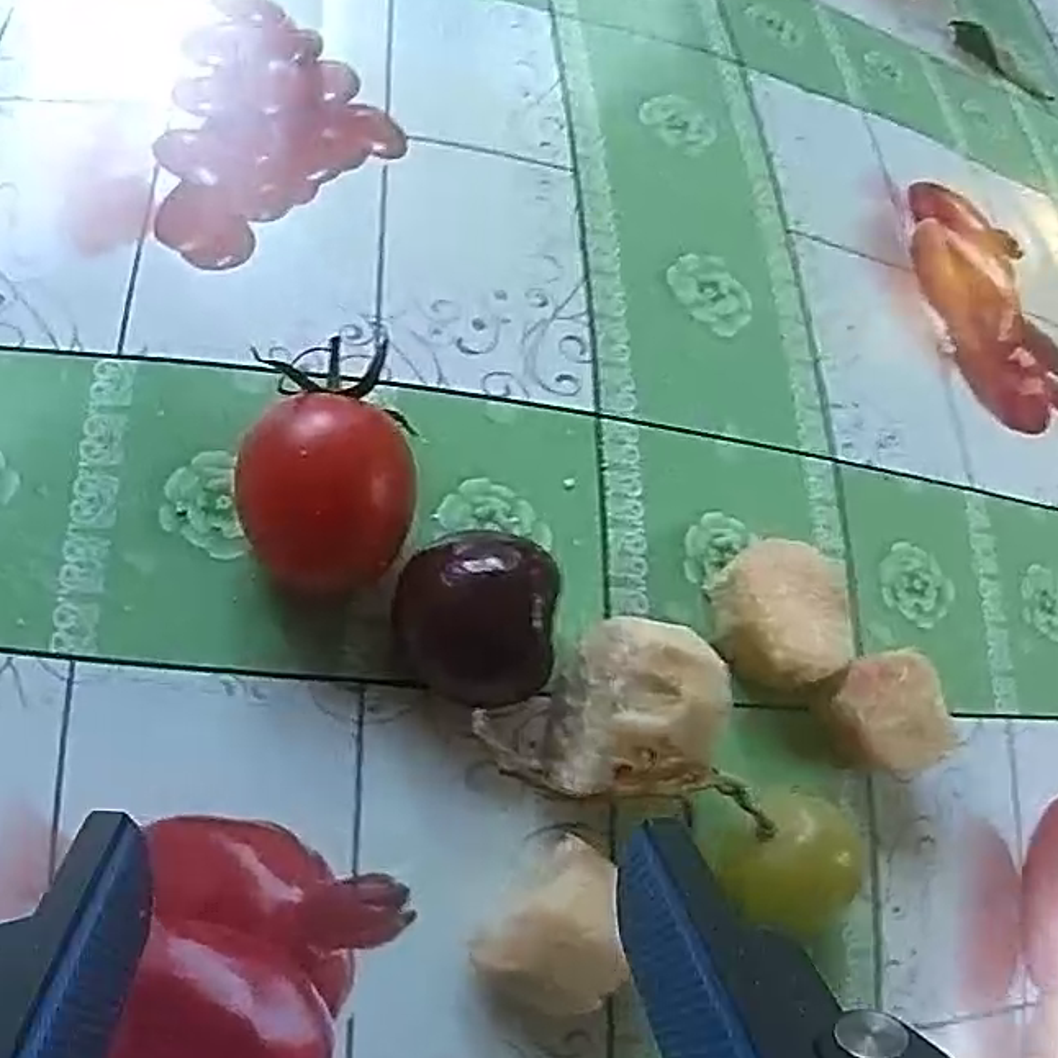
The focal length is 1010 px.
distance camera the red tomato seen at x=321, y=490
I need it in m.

0.16 m.

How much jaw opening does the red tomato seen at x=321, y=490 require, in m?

0.03 m.

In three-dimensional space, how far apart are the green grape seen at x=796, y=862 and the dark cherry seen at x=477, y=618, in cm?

7 cm.

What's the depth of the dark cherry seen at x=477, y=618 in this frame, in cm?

16 cm.

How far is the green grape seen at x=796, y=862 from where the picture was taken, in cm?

16 cm.

